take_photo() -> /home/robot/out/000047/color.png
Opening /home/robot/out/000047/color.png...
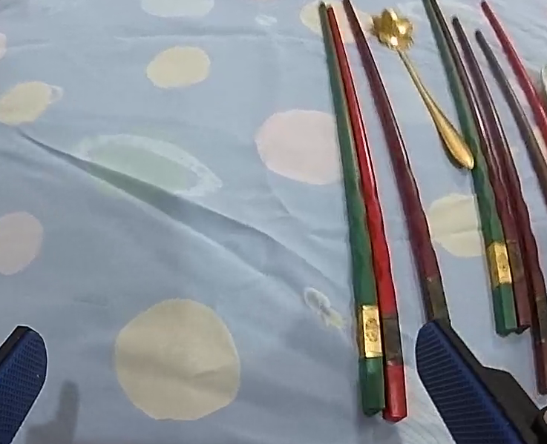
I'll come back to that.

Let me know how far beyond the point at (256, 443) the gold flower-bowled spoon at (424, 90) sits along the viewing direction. 9.3 cm
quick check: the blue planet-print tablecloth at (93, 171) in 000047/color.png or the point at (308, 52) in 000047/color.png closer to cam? the blue planet-print tablecloth at (93, 171) in 000047/color.png
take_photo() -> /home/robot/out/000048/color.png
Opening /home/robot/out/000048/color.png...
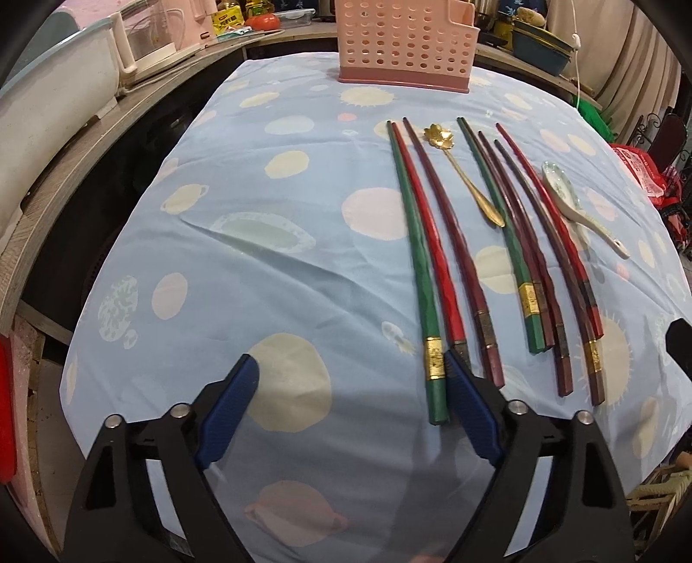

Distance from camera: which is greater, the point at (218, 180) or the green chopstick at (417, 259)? the point at (218, 180)
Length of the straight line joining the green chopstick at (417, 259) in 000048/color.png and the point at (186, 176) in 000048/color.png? 20.7 cm
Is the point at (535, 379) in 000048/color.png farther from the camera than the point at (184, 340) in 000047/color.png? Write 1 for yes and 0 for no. 0
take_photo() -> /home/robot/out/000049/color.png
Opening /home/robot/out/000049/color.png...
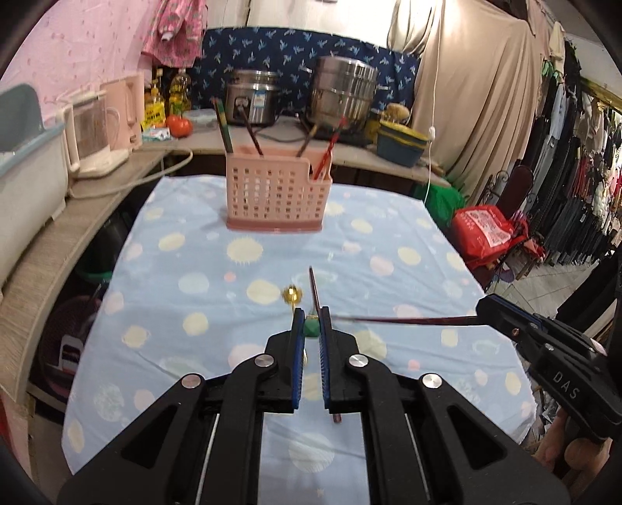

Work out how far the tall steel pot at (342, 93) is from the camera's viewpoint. 77.0 cm
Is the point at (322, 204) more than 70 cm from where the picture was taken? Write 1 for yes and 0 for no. 0
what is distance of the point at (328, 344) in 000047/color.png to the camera 16.4 cm
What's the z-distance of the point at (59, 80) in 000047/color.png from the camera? 22.8 cm
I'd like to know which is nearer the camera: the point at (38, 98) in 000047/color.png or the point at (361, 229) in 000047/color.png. the point at (361, 229) in 000047/color.png
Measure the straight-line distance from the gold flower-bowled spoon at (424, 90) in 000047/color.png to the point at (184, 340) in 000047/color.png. 18.1 cm
